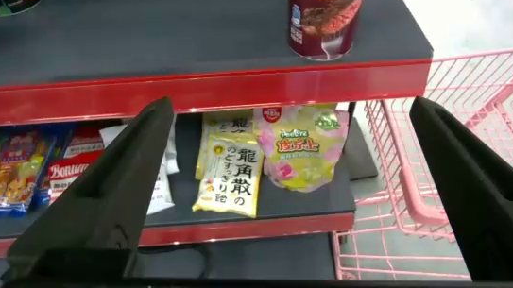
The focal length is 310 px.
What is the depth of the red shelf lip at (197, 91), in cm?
31.8
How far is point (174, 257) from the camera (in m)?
0.981
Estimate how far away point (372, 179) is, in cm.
118.0
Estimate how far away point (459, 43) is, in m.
1.793
